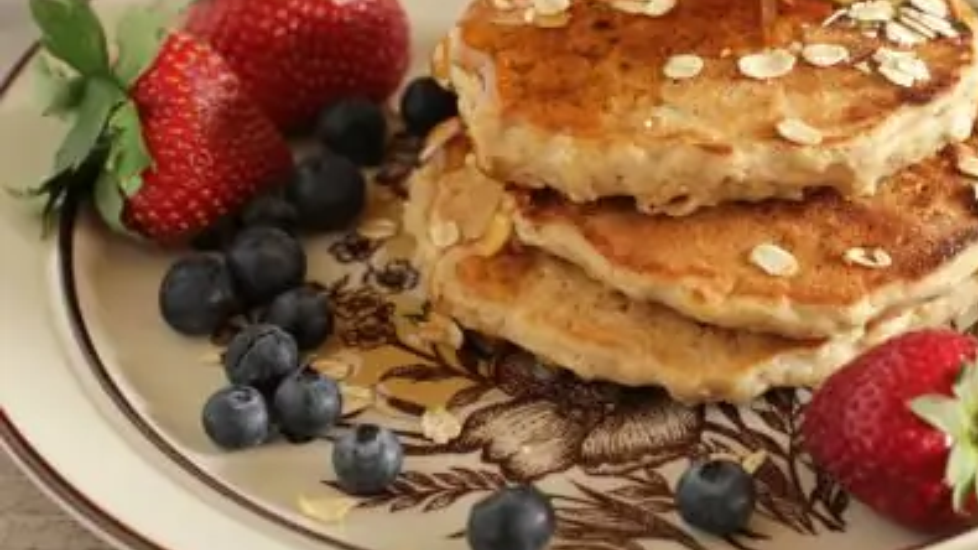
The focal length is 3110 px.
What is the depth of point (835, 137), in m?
0.561
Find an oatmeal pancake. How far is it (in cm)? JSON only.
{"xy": [605, 313], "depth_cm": 56.6}
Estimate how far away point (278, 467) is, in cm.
55.1
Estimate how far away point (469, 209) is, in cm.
59.2
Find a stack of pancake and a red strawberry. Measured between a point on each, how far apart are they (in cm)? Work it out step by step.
Stack of pancake: pixel (729, 159), depth ~ 55.6 cm
Red strawberry: pixel (152, 125), depth ~ 60.3 cm
Offset in the image plane ~ 11.2 cm
Depth offset = 60.3 - 55.6 = 4.7 cm
Straight-line distance = sqrt(offset in the image plane**2 + depth offset**2) = sqrt(11.2**2 + 4.7**2) = 12.1 cm
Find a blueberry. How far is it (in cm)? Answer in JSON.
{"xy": [511, 528], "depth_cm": 52.0}
